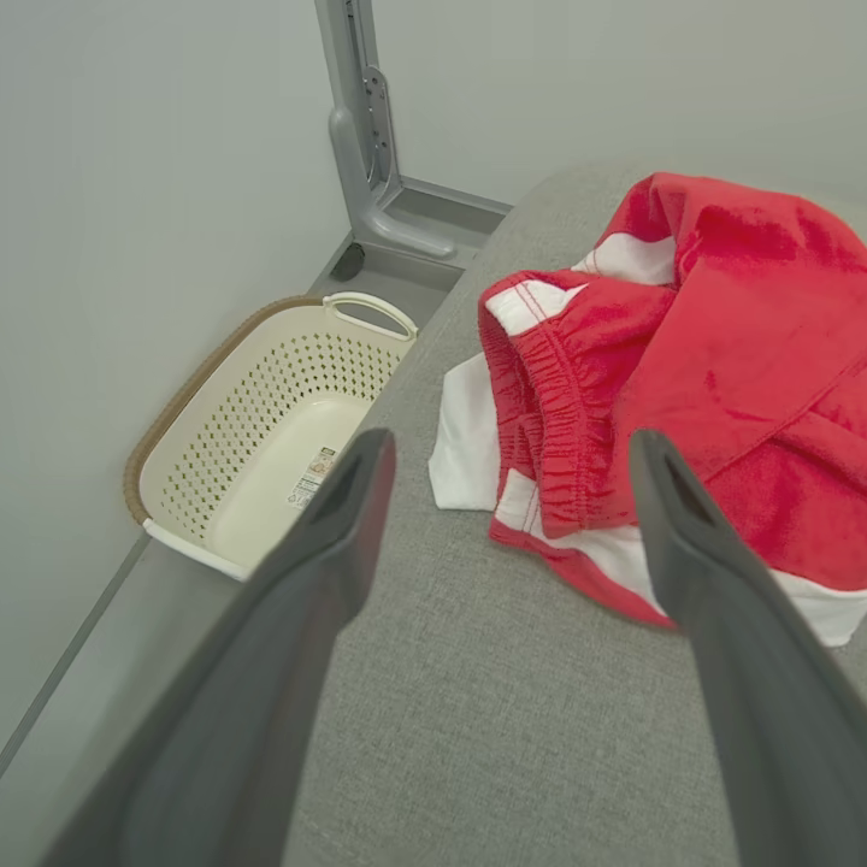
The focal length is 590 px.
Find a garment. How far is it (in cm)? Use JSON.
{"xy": [708, 335], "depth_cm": 22.4}
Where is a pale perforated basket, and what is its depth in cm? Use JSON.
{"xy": [247, 437], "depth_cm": 65.7}
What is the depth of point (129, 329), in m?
0.50
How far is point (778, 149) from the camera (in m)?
0.69
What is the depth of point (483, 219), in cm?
91.2
